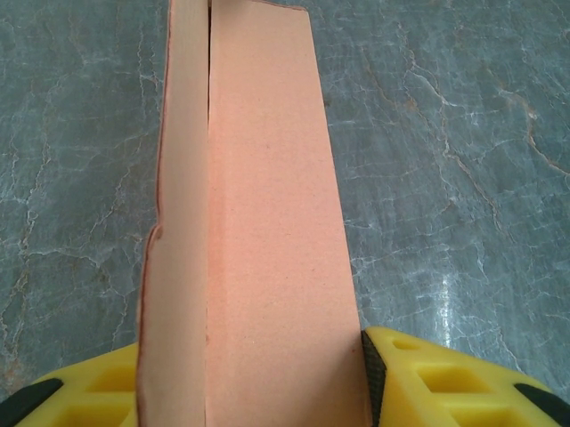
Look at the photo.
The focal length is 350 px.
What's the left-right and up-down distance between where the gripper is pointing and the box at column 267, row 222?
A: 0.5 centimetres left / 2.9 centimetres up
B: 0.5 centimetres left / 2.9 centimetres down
A
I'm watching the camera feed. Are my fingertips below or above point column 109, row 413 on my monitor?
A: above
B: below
A
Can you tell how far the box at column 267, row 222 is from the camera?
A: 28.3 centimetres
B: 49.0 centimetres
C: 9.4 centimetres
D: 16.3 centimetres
C
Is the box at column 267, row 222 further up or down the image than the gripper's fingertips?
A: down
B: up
B
